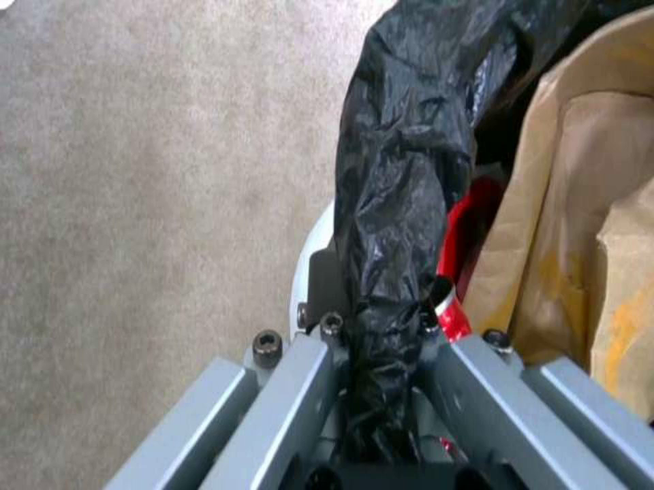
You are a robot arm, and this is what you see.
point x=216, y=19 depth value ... 61 cm.
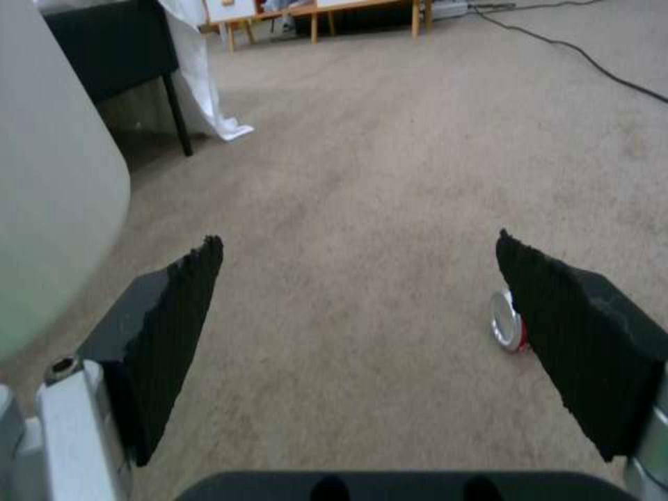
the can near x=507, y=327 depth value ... 38 cm.
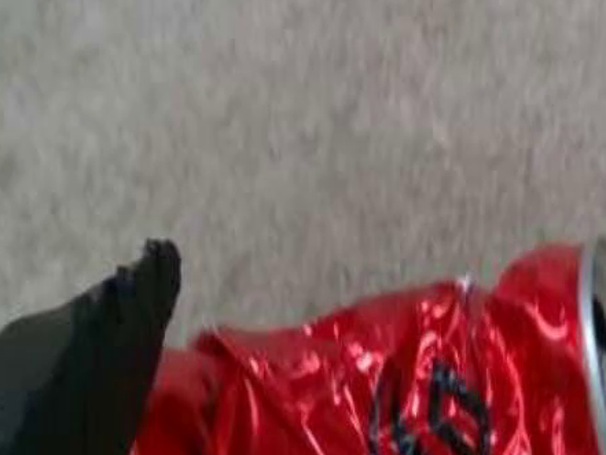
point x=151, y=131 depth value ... 21 cm.
